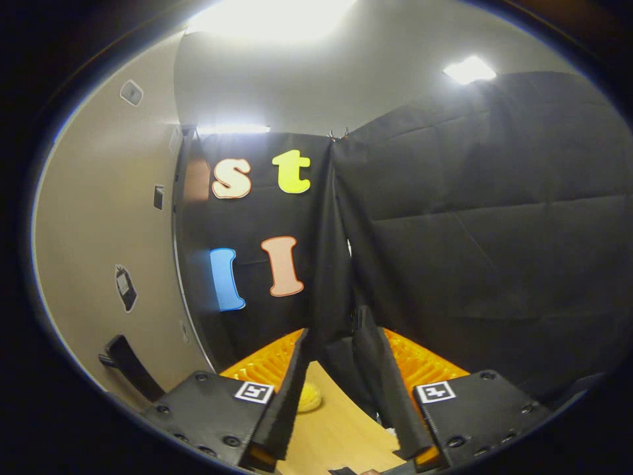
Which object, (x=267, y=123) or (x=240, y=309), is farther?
(x=267, y=123)

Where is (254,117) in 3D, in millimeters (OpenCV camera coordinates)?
(-395, -810, 1036)

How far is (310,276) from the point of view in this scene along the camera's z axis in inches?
38.86

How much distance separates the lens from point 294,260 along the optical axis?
959mm

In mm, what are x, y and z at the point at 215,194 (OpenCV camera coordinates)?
(-443, -209, 832)

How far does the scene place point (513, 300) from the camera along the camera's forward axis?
354mm

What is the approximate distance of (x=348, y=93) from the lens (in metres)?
0.930

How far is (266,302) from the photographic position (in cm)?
87.7

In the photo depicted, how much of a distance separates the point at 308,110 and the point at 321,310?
4.200 ft

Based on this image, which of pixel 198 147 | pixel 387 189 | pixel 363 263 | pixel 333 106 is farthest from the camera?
pixel 333 106

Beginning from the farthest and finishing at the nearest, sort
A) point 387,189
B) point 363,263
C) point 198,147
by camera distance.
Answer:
point 363,263 → point 387,189 → point 198,147

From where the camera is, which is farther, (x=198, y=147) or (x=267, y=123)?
(x=267, y=123)

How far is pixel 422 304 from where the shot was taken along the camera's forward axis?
23.96 inches

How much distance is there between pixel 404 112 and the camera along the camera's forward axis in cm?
68.9

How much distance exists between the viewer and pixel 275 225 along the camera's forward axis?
3.079ft

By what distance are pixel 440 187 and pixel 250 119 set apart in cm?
108.9

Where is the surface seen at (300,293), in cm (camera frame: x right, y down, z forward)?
(-8.0, 29.3, 95.2)

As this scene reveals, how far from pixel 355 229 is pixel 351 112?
0.843 m

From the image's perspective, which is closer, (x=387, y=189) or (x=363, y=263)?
(x=387, y=189)

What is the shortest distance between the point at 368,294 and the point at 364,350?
32.5cm

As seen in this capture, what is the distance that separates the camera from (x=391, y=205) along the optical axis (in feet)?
2.388

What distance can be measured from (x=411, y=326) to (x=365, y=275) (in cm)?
32.1

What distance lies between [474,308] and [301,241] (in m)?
0.774
